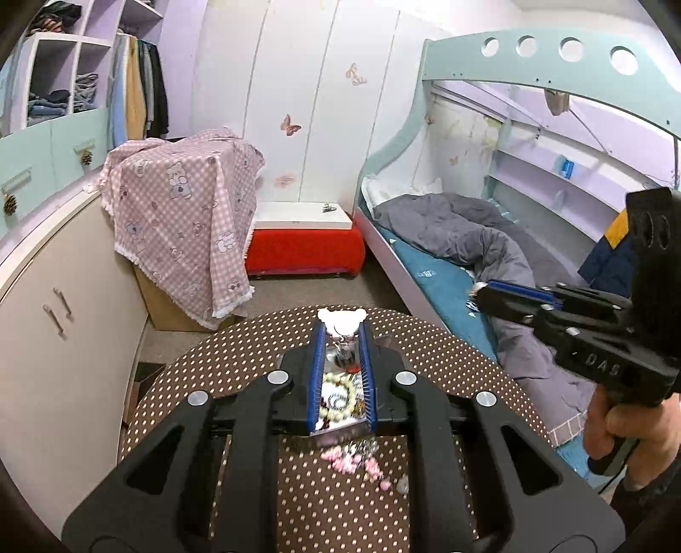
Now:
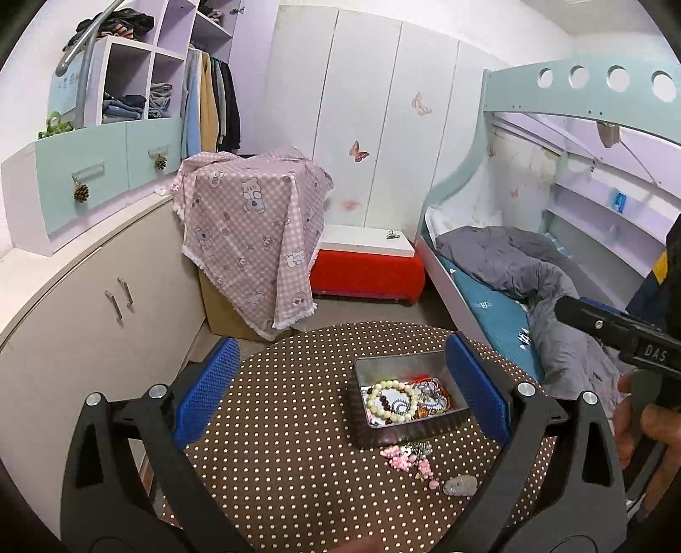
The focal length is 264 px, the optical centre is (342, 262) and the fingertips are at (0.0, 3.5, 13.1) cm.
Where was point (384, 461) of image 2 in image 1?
[327, 464]
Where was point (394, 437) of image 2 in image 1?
[334, 438]
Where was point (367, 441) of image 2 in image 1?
[305, 444]
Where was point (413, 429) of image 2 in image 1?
[355, 427]
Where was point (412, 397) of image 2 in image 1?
[350, 390]
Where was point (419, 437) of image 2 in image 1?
[362, 435]
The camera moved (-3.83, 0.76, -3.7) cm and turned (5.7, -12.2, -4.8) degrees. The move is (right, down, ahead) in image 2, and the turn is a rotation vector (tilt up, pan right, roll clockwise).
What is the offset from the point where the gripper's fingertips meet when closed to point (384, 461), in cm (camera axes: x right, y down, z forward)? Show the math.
Same point in image 1: (327, 464)
Lens distortion: significant, but it mostly cancels in the depth
With the camera's turn undone = (327, 464) rotated by (-5.7, 12.2, 4.8) degrees = (365, 510)
Parallax in y = 510 - 461 = 49 px
Pixels from centre = 510 - 262 = 248 px
Depth = (focal length * move down - pixels from centre * move ahead) / parallax = (264 * 0.76 - 248 * (-3.7)) / 49 = (200.64 - (-917.6)) / 49 = 1118.24 / 49 = 22.8 cm
Right of the camera: about 4.7 cm
Down from the camera: about 22.1 cm
Offset = (right, down, depth) - fingertips = (4.7, 22.1, 22.8) - (0.0, 3.5, 13.1) = (4.7, 18.6, 9.7) cm
Between the fingers? no
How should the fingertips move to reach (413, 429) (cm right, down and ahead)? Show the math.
Same point in image 1: (355, 427)
Lens distortion: too large to triangulate
Depth: about 23.4 cm
Right of the camera: about 7.7 cm
Down from the camera: about 17.9 cm
Offset = (right, down, depth) - fingertips = (7.7, 17.9, 23.4) - (0.0, 3.5, 13.1) = (7.7, 14.4, 10.3) cm
Between the fingers? no
